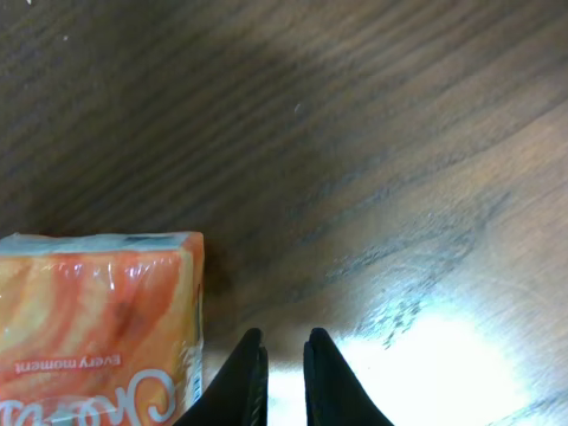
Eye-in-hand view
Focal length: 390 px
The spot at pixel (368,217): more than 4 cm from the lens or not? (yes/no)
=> Yes.
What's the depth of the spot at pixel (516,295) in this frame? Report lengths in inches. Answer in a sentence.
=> The z-distance from the camera to the spot at pixel (516,295) is 4.3 in.
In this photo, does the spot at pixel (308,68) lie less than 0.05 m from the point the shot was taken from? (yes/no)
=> No.
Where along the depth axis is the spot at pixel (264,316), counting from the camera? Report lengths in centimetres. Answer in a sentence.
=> The spot at pixel (264,316) lies at roughly 11.1 cm from the camera.
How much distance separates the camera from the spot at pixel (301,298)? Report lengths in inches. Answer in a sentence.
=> The spot at pixel (301,298) appears at a camera distance of 4.3 in.
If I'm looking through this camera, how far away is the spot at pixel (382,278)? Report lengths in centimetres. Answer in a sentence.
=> The distance from the camera to the spot at pixel (382,278) is 10.9 cm.
